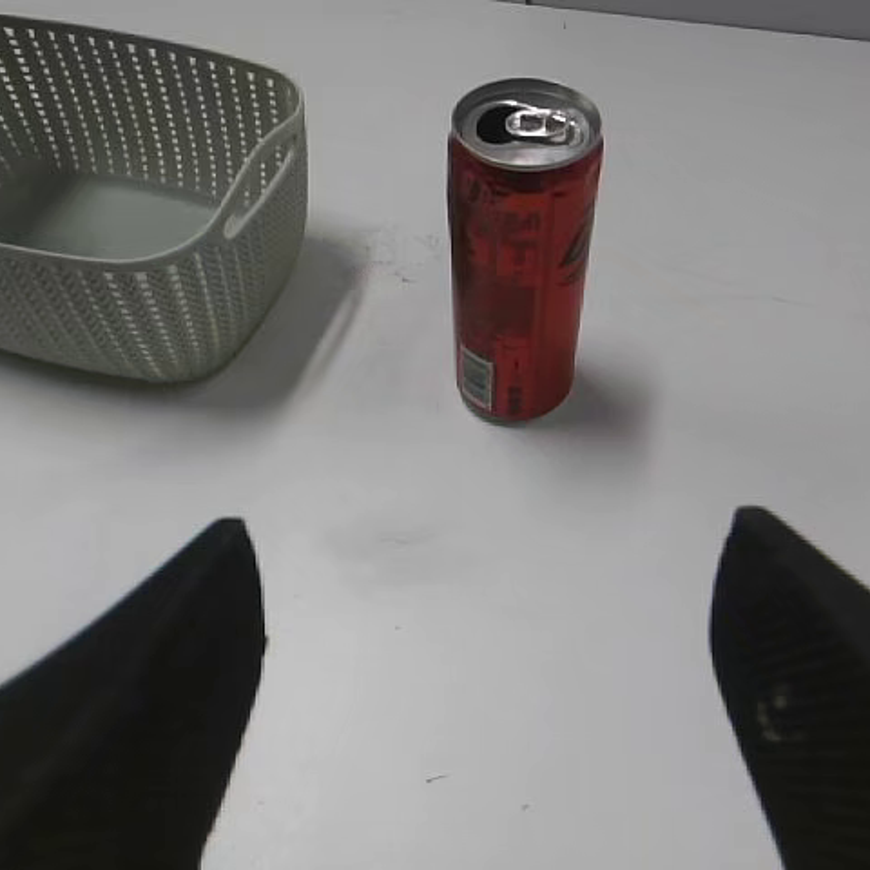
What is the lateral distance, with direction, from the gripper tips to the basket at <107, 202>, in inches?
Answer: left by 7.9 inches
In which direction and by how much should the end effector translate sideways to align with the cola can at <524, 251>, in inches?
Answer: right by 0.6 inches
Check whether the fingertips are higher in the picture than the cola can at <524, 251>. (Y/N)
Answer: N
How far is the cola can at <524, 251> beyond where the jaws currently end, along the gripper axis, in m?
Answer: 0.209 meters
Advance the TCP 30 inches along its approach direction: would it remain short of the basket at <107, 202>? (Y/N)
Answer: N
